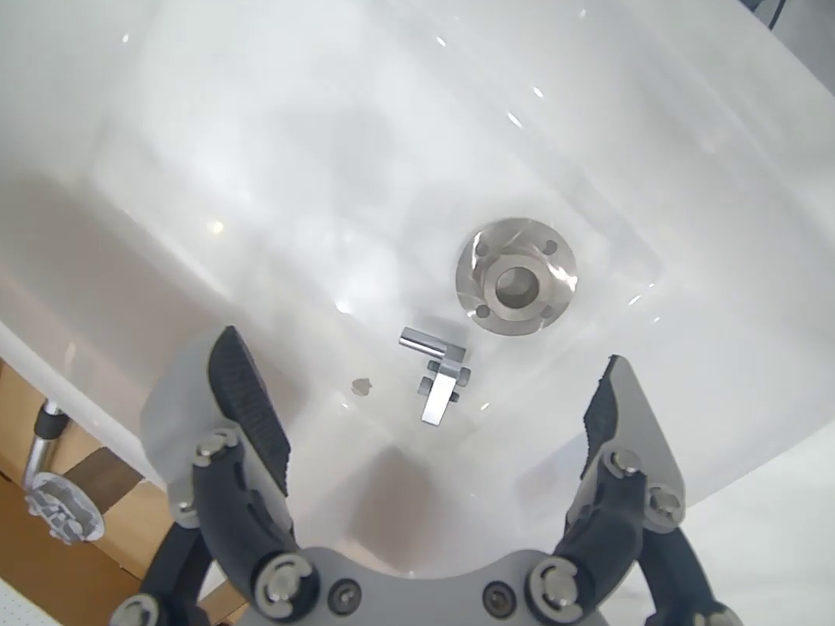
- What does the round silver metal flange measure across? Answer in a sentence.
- The width of the round silver metal flange is 55 millimeters.
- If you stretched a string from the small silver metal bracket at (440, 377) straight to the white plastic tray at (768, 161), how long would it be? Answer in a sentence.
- The distance of the small silver metal bracket from the white plastic tray is about 168 millimeters.
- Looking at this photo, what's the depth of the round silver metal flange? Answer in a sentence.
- The round silver metal flange has a depth from the camera of 173 millimeters.
